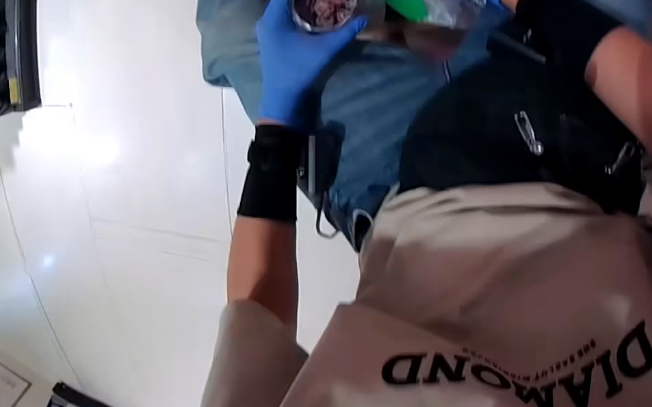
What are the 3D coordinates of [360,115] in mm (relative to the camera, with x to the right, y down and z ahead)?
(39, -102, 483)

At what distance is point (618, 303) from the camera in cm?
20.0

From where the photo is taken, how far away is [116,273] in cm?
155.9

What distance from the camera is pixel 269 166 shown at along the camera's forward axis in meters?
0.46

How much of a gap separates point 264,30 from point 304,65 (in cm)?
6.1

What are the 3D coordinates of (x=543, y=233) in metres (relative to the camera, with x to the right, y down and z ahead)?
(0.171, 0.027, 0.302)

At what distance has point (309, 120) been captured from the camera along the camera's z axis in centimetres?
48.3

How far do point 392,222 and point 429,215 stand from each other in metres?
0.05

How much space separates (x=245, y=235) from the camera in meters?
0.46

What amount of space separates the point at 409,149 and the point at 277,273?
0.19m

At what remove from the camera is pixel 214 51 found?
58.8 cm

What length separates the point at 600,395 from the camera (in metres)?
0.18

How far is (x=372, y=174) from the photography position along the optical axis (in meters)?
0.47

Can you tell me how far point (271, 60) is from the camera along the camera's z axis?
0.45m

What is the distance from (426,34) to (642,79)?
0.71 metres

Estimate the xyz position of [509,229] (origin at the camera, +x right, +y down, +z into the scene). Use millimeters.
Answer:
(147, 23, 319)
